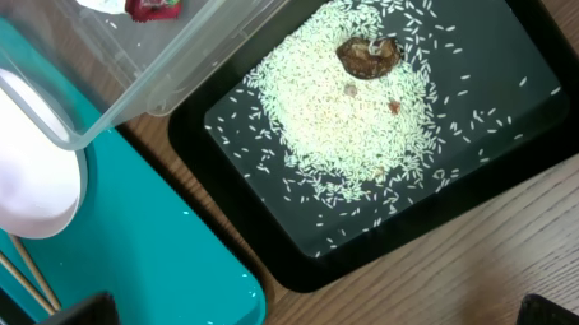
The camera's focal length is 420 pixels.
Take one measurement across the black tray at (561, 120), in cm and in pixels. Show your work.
Real span ≈ 28.4 cm
Edge pixels: (223, 209), (537, 0)
Span in pixels = √((537 - 223)² + (209 - 0)²) = 377 px
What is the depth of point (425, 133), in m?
0.315
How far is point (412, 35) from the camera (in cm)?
29.5
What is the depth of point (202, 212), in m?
0.402
